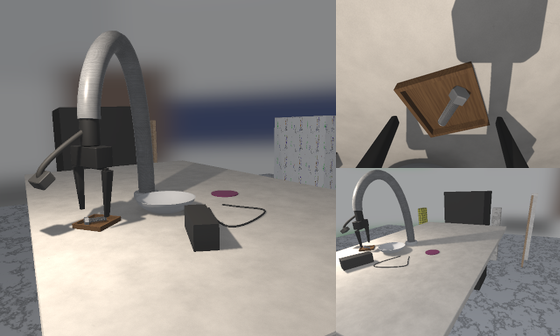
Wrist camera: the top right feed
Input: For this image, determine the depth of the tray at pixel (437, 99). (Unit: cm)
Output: Looks like 16.7 cm.
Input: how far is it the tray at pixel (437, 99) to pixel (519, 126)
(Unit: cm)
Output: Looks like 13.0 cm.
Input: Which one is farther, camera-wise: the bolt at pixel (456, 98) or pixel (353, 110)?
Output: Pixel (353, 110), by depth.
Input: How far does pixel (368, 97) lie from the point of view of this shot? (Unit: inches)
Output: I'd estimate 6.8 in.
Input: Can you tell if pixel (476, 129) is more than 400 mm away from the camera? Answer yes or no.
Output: No.
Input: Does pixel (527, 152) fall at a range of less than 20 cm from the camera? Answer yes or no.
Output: No.
